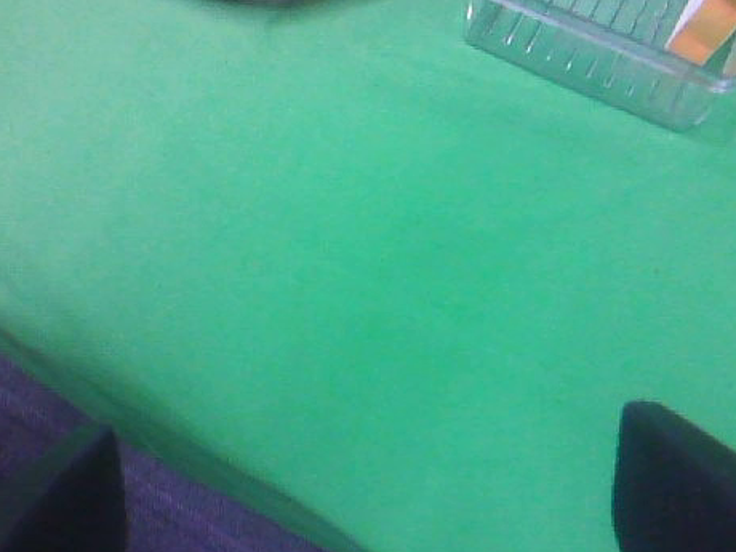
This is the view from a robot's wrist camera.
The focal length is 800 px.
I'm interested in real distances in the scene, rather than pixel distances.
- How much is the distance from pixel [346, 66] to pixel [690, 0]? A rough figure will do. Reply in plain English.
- The distance from pixel [346, 66] to pixel [690, 0] is 0.18 m.
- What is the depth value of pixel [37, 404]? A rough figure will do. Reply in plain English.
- Pixel [37, 404] appears at a camera distance of 1.04 m.
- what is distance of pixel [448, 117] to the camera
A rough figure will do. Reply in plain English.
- Relative to the camera, pixel [448, 117] sits at a depth of 0.39 m.
